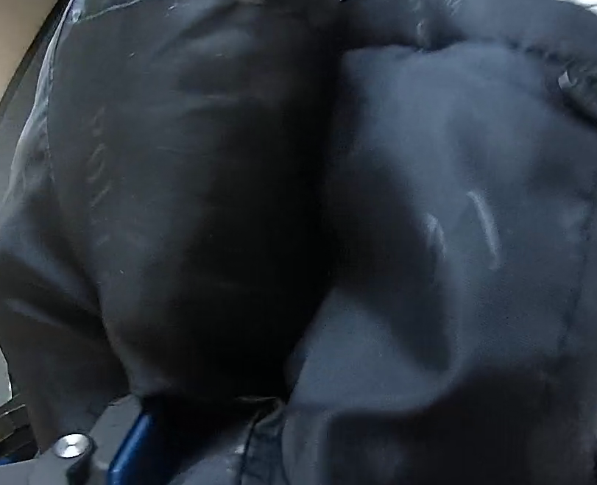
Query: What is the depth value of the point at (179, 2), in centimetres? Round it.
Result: That's 7 cm.
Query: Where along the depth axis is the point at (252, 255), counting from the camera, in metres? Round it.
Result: About 0.08 m from the camera.
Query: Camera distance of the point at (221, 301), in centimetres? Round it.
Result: Close to 8 cm.
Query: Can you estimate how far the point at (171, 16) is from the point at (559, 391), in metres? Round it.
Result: Close to 0.08 m.
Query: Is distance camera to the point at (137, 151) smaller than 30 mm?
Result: No
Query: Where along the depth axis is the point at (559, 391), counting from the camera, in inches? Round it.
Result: 2 in, roughly.
